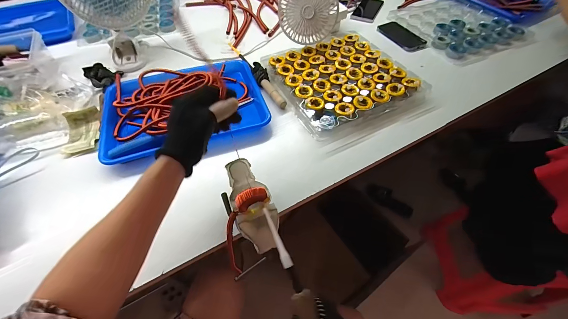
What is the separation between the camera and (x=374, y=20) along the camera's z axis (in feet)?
2.675

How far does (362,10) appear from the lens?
3.144ft

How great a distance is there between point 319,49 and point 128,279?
627mm

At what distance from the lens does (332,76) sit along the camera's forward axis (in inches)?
23.14

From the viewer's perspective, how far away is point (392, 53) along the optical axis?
708 millimetres

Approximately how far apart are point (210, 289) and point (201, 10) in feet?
2.908

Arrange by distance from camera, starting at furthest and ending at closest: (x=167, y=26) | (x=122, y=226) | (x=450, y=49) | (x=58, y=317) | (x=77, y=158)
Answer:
(x=167, y=26) > (x=450, y=49) > (x=77, y=158) > (x=122, y=226) > (x=58, y=317)

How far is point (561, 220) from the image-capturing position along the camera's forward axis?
26.46 inches

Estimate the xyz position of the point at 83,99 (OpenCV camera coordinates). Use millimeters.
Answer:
(-457, -138, 577)

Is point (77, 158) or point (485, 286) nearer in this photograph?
point (77, 158)

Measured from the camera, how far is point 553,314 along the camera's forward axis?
0.887m

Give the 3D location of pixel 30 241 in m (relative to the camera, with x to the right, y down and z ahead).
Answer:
(-0.421, 0.137, 0.421)

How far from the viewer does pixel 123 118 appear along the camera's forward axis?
549 mm

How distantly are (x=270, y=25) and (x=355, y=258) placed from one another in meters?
0.771

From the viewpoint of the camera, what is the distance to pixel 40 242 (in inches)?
16.84

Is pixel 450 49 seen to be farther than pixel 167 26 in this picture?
No

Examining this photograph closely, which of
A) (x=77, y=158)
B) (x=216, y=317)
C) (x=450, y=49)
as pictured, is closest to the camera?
(x=216, y=317)

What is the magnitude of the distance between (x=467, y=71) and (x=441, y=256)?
72.4 cm

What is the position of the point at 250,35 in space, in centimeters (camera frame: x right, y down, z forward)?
(-10.4, -37.9, 77.3)

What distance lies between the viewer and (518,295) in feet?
3.148

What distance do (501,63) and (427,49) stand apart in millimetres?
183

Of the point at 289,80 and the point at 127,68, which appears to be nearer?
the point at 289,80

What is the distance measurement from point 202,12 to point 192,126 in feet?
2.452
